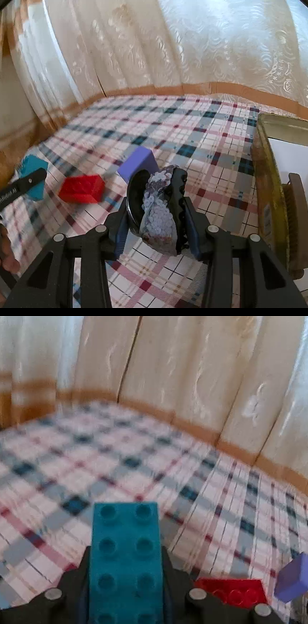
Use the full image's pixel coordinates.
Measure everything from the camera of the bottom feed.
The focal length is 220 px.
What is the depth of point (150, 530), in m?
0.103
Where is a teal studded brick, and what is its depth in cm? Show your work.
Position in the image: (125, 568)
Opposite edges: (88, 570), (162, 569)
Size in pixels = √((162 - 88)² + (570 - 569)²) = 74 px
Actual size ≈ 3.3 cm
Distance from the camera = focal length · actual size / size in pixels = 220 · 3.3 / 74 = 9.8 cm
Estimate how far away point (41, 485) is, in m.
0.213
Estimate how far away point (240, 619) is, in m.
0.065
